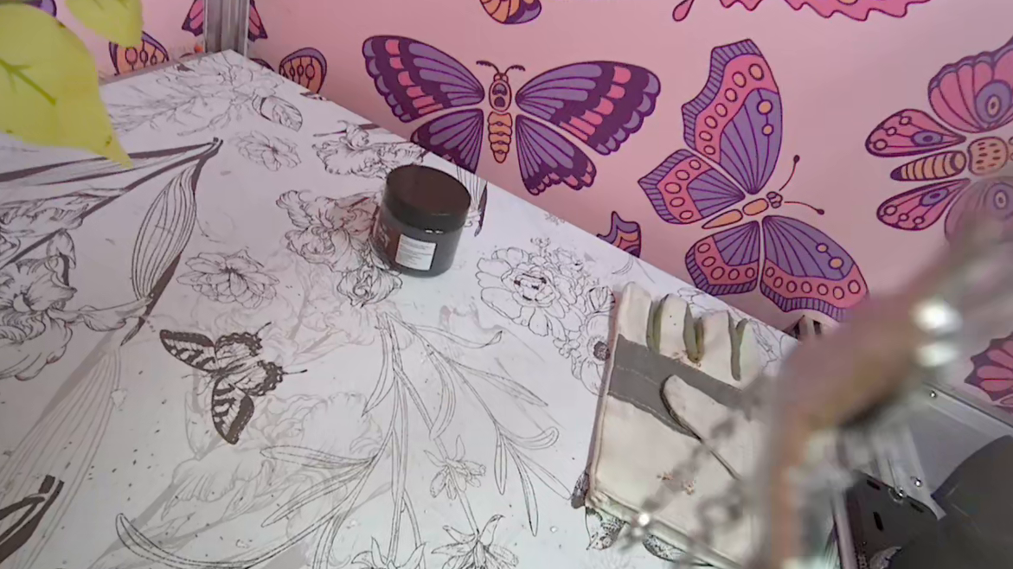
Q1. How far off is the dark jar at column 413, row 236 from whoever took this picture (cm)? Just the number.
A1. 45.7

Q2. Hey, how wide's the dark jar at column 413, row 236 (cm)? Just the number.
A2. 6.8

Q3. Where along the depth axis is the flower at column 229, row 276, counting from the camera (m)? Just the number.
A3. 0.417

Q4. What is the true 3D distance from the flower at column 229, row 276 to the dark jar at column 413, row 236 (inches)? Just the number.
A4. 5.3

